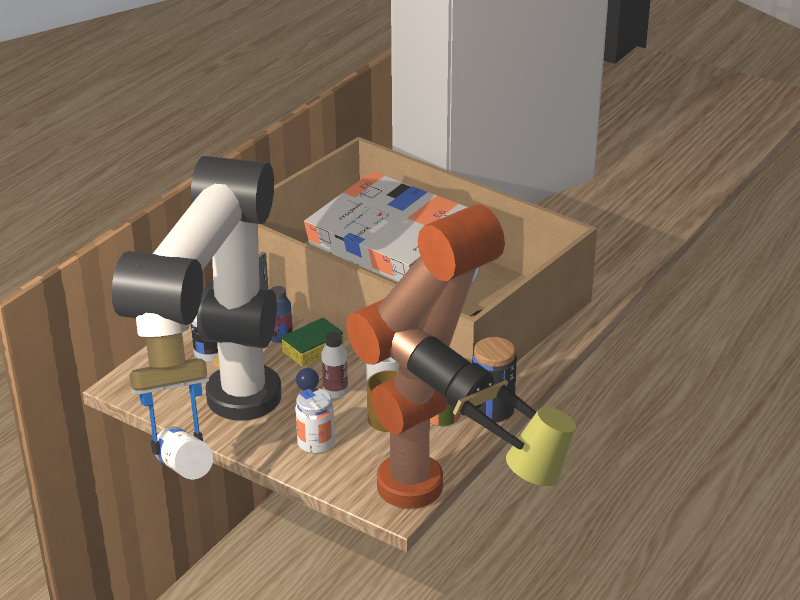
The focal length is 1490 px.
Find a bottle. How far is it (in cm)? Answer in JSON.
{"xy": [184, 453], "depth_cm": 229.9}
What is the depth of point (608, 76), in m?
3.796
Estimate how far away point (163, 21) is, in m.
6.207
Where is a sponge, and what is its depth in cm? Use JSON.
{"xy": [308, 341], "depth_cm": 279.3}
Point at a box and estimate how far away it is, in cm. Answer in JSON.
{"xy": [377, 224], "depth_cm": 285.4}
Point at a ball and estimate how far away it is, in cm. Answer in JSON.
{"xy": [307, 379], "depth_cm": 270.1}
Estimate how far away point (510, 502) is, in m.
3.756
